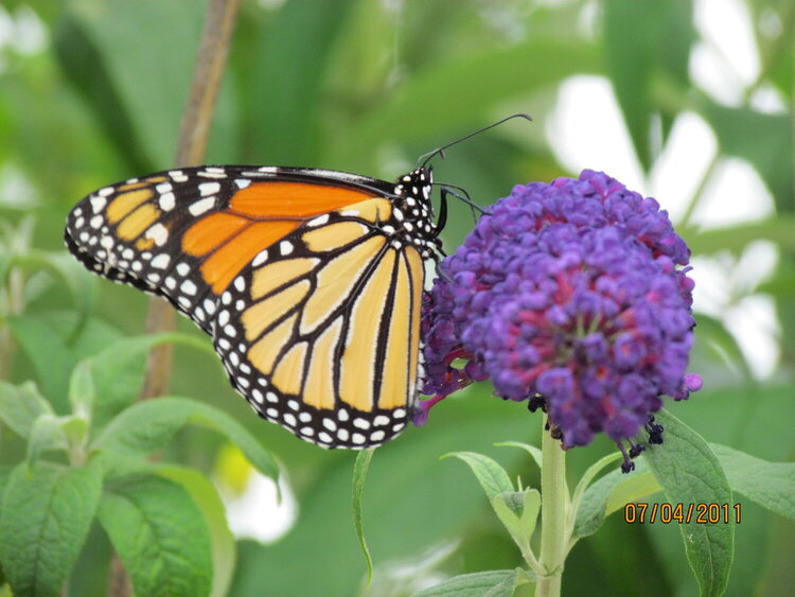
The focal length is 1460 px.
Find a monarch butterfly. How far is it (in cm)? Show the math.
Position in the image: (284, 283)
Edge pixels: (96, 191), (421, 350)
Size in pixels = sqrt((421 - 96)^2 + (350 - 191)^2) = 362 px
Physical size: about 5.5 cm
Depth = focal length * physical size / size in pixels = 1460 * 5.5 / 362 = 22.2 cm
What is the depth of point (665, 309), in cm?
16.7
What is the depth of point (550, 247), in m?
0.173
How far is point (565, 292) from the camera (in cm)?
16.9
